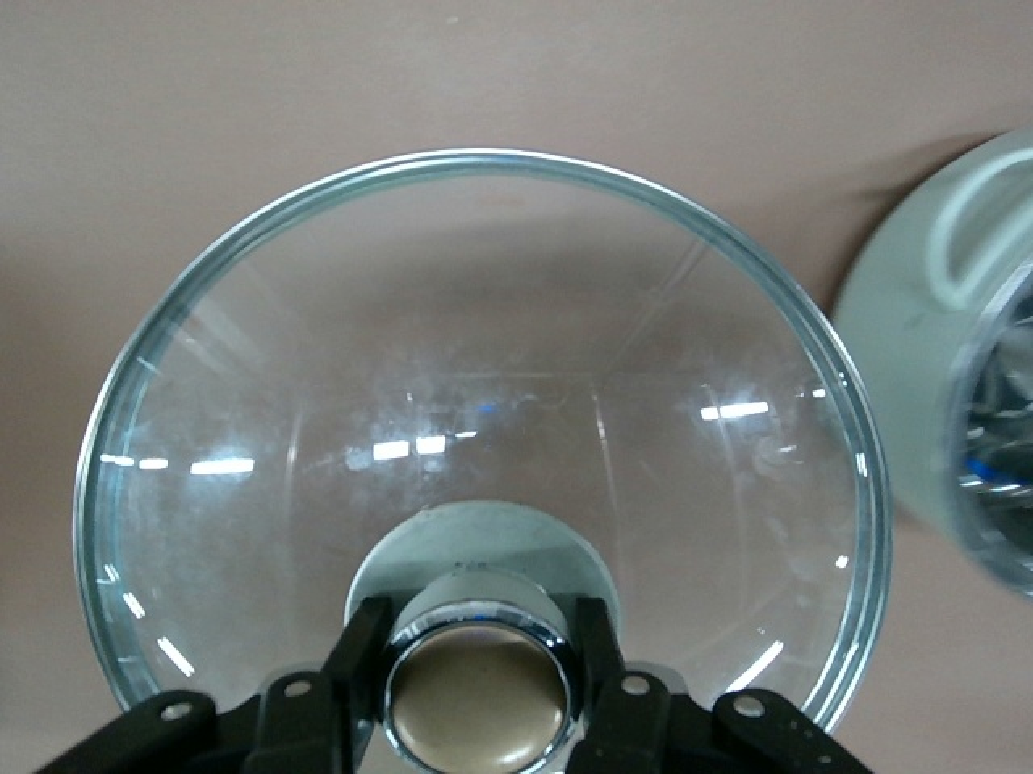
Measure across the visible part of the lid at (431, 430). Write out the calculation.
True span ≈ 23.1 cm
Endpoints: (93, 421), (876, 444)
Span in pixels = √((876 − 93)² + (444 − 421)²) = 783 px
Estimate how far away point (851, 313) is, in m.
0.36
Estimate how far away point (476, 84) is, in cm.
34.7
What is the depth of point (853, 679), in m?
0.20
